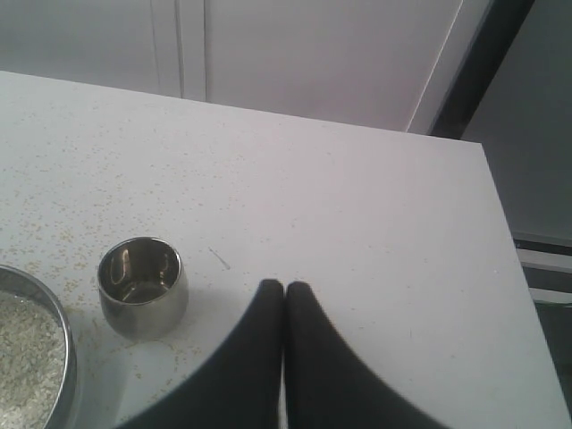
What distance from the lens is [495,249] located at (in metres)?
0.524

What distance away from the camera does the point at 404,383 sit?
405 millimetres

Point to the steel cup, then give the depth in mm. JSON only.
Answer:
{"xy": [144, 288], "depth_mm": 422}

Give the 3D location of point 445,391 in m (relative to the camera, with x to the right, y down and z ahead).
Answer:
(0.146, 0.177, 0.406)

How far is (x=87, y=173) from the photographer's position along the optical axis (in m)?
0.536

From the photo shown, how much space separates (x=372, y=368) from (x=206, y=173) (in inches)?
11.79

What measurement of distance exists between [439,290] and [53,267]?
40.1 centimetres

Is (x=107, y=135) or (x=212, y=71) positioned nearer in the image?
(x=107, y=135)

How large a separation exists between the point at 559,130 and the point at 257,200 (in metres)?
0.820

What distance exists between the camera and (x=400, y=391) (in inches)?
15.79

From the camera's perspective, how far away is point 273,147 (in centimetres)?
60.4

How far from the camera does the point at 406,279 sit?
482mm

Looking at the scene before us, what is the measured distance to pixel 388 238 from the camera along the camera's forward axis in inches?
20.41

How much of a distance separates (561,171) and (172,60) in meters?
0.980

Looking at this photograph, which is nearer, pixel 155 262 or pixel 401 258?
pixel 155 262

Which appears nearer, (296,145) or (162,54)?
(296,145)

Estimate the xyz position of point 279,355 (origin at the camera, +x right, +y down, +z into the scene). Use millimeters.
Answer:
(-1, 29, 81)

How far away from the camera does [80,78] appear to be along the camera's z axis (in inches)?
41.85
